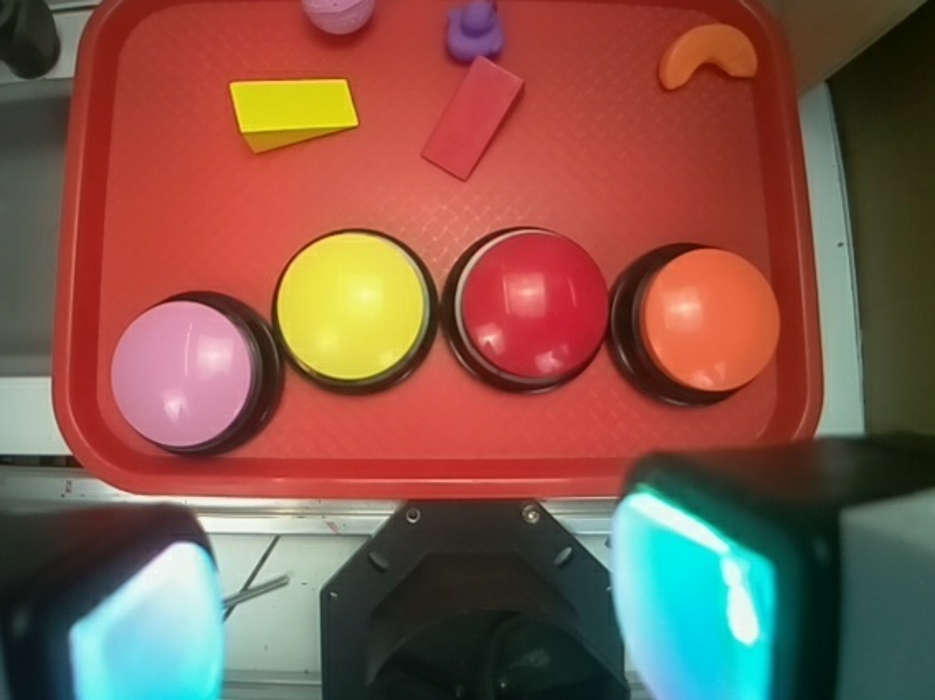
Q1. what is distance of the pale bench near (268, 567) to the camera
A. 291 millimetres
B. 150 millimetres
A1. A

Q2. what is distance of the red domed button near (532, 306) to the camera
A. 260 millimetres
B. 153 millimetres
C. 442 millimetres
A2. A

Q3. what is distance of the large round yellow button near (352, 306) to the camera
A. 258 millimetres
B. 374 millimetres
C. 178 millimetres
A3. A

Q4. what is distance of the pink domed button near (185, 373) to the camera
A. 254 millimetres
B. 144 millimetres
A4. A

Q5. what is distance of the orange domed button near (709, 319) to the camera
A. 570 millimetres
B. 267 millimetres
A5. B

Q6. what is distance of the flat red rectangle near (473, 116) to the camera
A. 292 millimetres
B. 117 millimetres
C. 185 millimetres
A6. A

